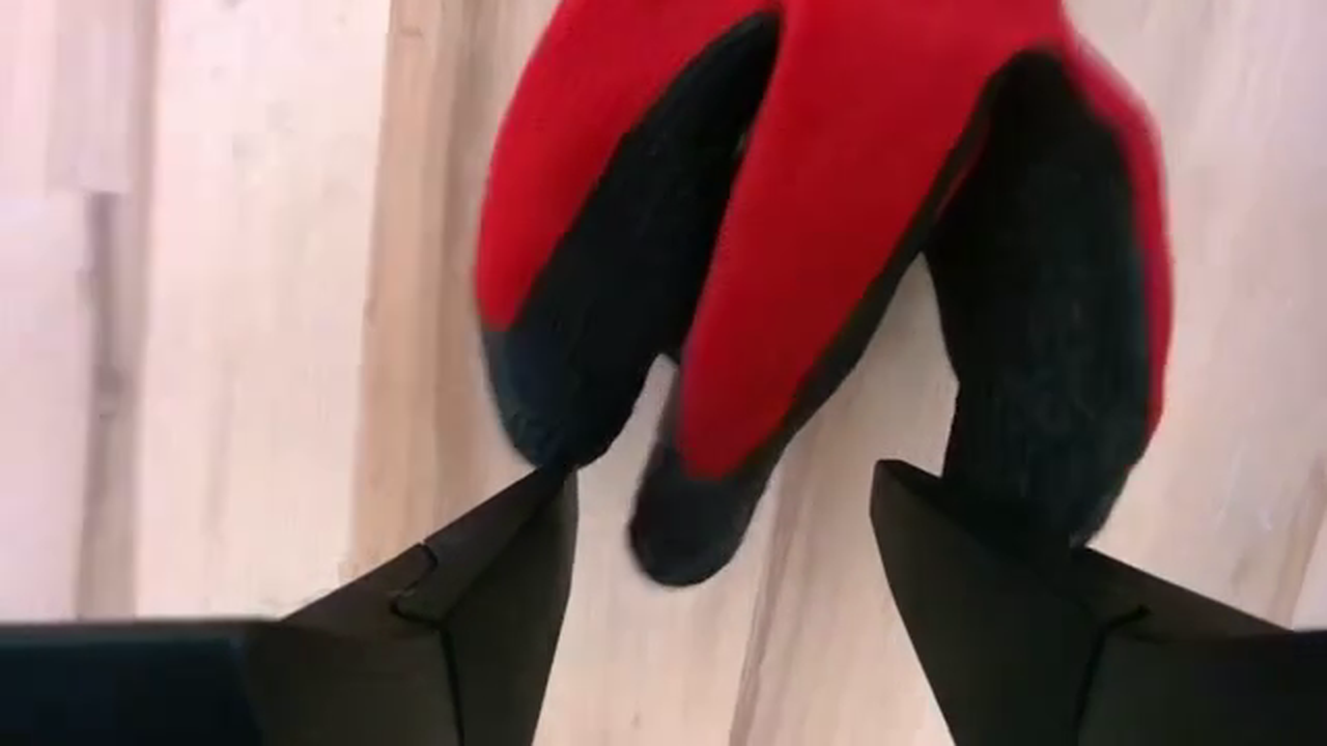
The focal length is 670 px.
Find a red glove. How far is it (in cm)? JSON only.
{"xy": [757, 146], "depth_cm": 7.5}
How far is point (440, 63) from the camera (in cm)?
13.1
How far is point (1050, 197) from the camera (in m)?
0.085
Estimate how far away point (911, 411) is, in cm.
15.2
